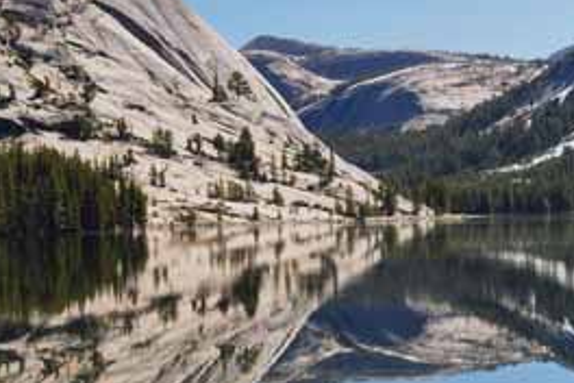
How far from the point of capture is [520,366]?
139 ft

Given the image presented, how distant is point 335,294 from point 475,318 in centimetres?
1584

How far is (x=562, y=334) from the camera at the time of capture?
49208mm

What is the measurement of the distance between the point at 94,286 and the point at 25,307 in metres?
14.0

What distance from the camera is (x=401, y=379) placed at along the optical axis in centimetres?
4119

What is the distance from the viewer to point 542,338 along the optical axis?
48574 mm

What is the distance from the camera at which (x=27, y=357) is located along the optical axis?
4402cm

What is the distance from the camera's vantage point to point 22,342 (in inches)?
1903

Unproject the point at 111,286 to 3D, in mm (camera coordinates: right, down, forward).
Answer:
(-11720, 6391, 76300)

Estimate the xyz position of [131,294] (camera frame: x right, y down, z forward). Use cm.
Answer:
(-952, 638, 6970)

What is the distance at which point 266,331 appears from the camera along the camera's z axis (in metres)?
52.2

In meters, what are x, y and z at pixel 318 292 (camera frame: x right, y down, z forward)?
(2.02, 6.46, 71.61)

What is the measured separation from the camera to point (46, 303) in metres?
64.6

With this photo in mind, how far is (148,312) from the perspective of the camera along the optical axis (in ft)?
196

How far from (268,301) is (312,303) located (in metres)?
2.69
